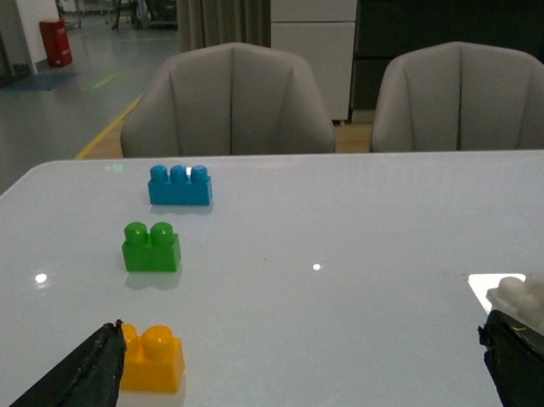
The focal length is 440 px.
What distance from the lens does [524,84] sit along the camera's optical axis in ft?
3.326

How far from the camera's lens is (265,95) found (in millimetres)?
1029

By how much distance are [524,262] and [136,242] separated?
1.557 feet

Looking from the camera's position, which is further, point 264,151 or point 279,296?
point 264,151

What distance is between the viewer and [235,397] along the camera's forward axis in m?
0.378

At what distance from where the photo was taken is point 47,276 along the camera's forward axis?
537 millimetres

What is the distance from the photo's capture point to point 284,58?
104.1 centimetres

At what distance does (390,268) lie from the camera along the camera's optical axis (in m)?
0.548

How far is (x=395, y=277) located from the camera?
53.2cm

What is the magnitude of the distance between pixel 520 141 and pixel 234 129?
644 mm

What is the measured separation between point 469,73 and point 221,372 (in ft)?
3.022

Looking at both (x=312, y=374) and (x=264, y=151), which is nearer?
(x=312, y=374)

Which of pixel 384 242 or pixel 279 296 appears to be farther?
pixel 384 242

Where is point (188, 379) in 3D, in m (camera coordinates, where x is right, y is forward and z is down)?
(-0.077, 0.394, 0.161)

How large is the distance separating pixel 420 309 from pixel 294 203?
0.945 feet

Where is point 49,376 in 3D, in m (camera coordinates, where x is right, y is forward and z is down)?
(-0.040, 0.077, 0.031)

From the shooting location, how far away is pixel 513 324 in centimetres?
9.2
